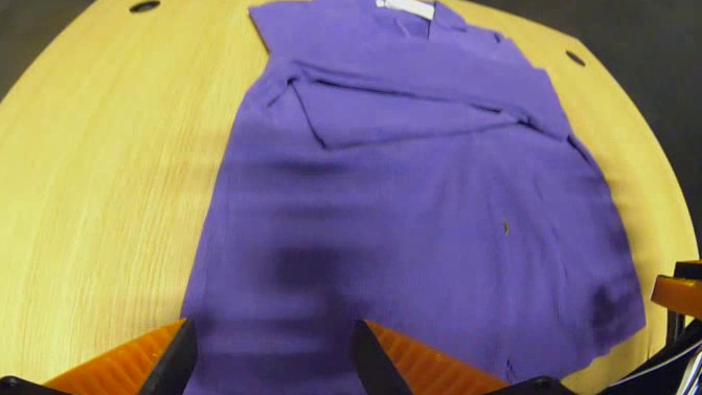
1. What is the depth value of the spot at pixel 501,11? Reply in plain English.
The depth is 0.539 m.
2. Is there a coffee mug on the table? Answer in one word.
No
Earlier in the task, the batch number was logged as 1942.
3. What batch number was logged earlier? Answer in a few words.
Batch number 1942
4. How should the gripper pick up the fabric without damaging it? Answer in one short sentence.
Pinch it gently by an edge and lift slowly so it doesn't snag or stretch.
5. Estimate how far from the lens the light wooden counter near 75,205 is. Reply in plain English.
Its depth is about 0.204 m.
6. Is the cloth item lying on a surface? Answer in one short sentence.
Yes, it is lying on a wooden table.
